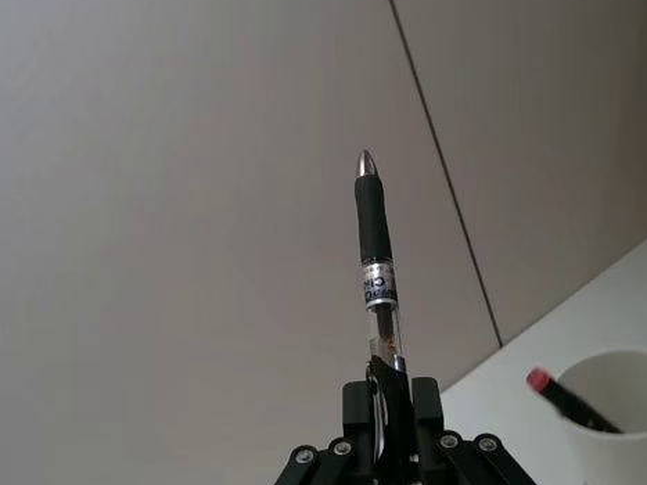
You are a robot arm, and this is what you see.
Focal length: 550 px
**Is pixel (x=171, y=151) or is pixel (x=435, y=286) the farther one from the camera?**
Pixel (x=435, y=286)

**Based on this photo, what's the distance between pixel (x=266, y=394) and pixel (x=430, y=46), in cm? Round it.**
38 cm

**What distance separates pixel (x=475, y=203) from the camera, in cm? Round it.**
59 cm

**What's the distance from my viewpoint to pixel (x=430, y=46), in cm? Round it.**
55 cm

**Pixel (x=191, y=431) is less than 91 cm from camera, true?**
Yes

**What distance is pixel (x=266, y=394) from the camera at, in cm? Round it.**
51 cm

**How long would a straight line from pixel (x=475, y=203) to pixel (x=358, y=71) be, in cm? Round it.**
20 cm

